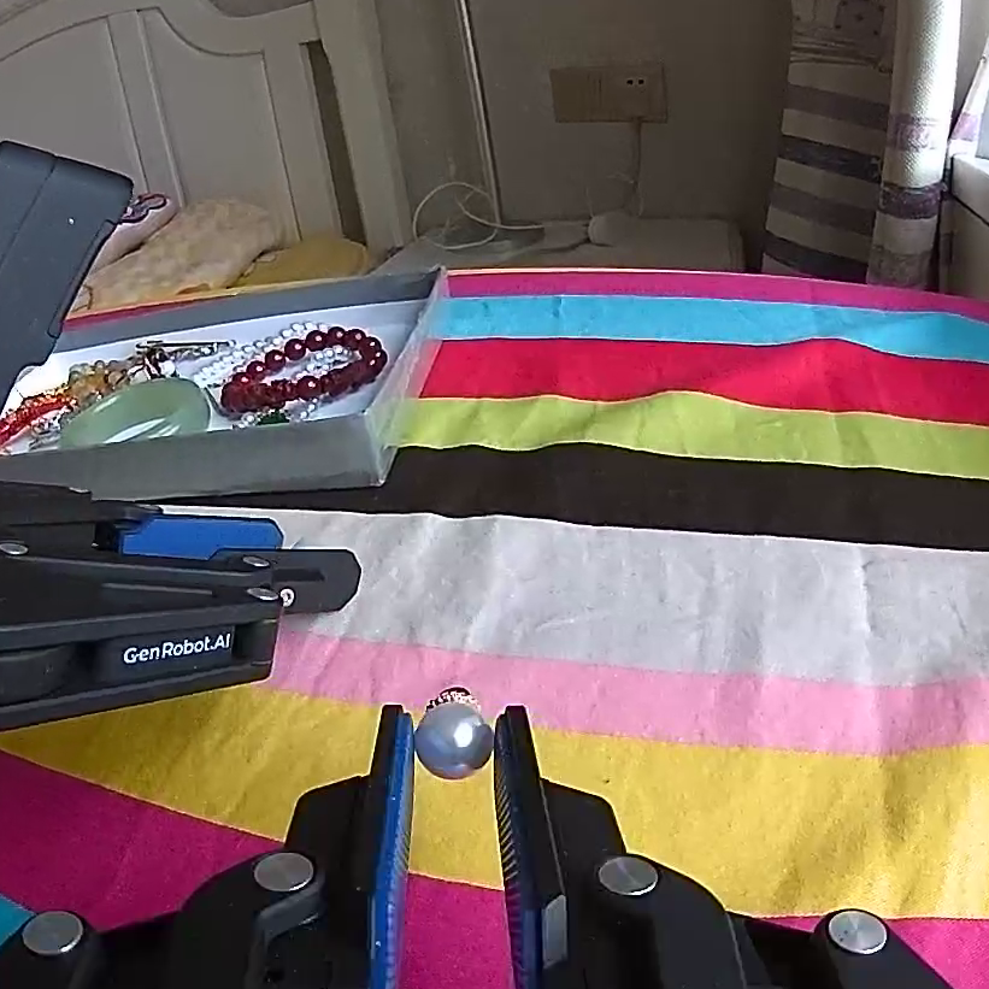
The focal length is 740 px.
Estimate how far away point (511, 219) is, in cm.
110.9
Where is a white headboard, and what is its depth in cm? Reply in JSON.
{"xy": [105, 62], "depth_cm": 108.6}
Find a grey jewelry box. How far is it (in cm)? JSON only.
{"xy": [319, 453], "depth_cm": 27.2}
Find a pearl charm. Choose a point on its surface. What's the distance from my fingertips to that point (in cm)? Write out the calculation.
Where the fingertips would meet: pixel (453, 754), depth ≈ 12.9 cm
Pearl charm: pixel (453, 735), depth ≈ 12.2 cm
Ahead = object depth − fingertip depth = 12.2 − 12.9 = -0.7 cm
Right of the fingertips ≈ 0.0 cm
Down from the fingertips ≈ -0.6 cm
Total distance = √(ahead² + right² + down²) = √((-0.7)² + 0.0² + (-0.6)²) = 0.9 cm
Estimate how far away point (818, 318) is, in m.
0.354
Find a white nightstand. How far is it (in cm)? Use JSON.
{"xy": [667, 240], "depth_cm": 94.7}
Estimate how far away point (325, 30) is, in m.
0.954
